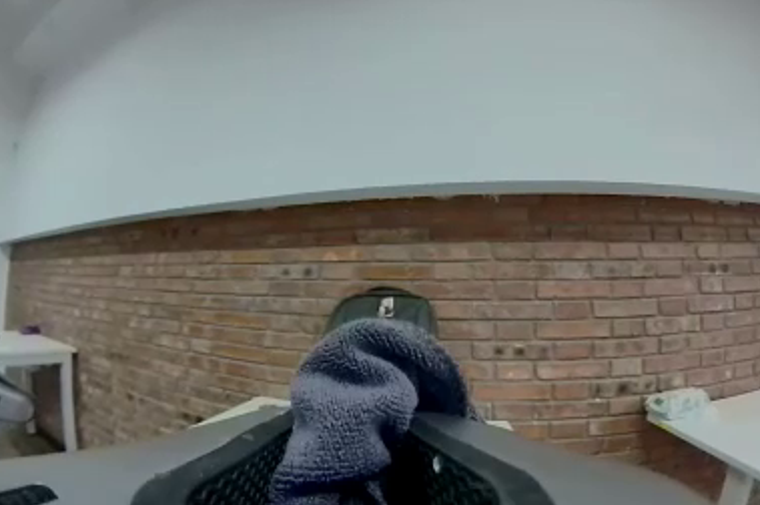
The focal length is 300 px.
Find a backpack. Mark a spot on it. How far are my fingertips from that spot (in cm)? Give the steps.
Where the fingertips would meet: at (324, 404), depth: about 10.7 cm
Backpack: at (382, 301), depth: about 84.7 cm
Forward = object depth - fingertip depth = 84.7 - 10.7 = 74.0 cm
Right of the fingertips: about 11.5 cm
Down from the fingertips: about 5.9 cm
Straight-line distance = sqrt(forward^2 + right^2 + down^2) = sqrt(74.0^2 + 11.5^2 + 5.9^2) = 75.1 cm
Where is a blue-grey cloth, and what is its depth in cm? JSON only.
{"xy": [373, 373], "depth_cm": 8.8}
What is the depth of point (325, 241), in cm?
100.7
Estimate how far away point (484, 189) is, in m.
0.796
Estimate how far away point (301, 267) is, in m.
1.018
